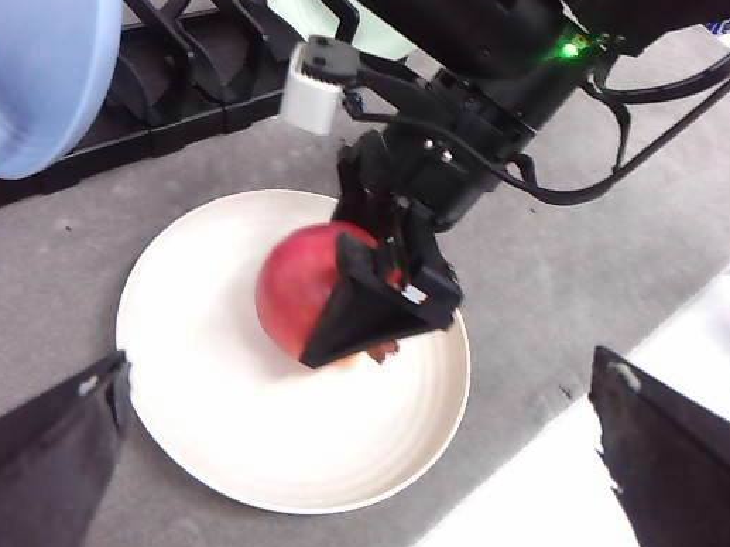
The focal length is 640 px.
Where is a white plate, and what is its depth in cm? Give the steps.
Pixel: (285, 437)
Opposite edges: (156, 241), (414, 479)
Size in pixels = √((414 - 156)² + (479 - 241)²) = 351 px
Actual size ≈ 20.0 cm
Distance from the camera = focal length × actual size / size in pixels = 640 × 20.0 / 351 = 36.5 cm
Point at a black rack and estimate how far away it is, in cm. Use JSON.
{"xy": [177, 86], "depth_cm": 43.2}
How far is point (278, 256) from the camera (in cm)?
34.9
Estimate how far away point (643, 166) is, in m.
0.627
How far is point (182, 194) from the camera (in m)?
0.439
